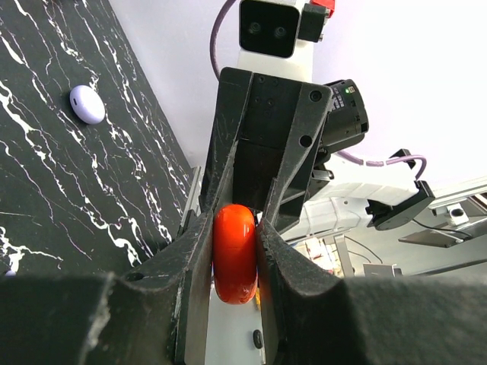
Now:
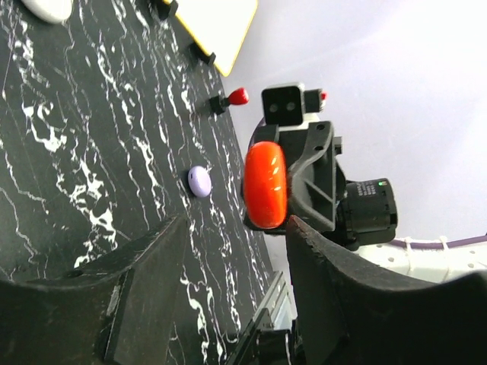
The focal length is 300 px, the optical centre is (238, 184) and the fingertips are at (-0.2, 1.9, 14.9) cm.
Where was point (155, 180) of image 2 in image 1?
[27, 124]
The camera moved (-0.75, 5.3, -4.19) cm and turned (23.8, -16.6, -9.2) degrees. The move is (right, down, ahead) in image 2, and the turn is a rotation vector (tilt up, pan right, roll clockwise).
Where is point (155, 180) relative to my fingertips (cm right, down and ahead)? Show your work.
Match in image 1: (27, 124)
Lens distortion: small
With the camera's turn undone = (27, 124) rotated by (-23.8, 16.6, 9.2) degrees = (140, 228)
Shift in y = 228 - 180 = 48 px
Pixels from centre = 228 - 184 = 44 px
Depth = (focal length × move down - pixels from centre × move ahead) / shift = (300 × 5.3 - 44 × (-4.19)) / 48 = (1590 - (-184.36)) / 48 = 1774.36 / 48 = 37.0 cm
Right of the camera = (x - centre x) × depth / focal length = (155 - 238) × 37.0 / 300 = -10.2 cm
Down from the camera = (y - centre y) × depth / focal length = (180 - 184) × 37.0 / 300 = -0.5 cm
Offset = (right, down, depth) - fingertips = (-10.2, -0.5, 37.0) - (-0.2, 1.9, 14.9) = (-10.0, -2.4, 22.1) cm
Is that point where the fingertips would close? no
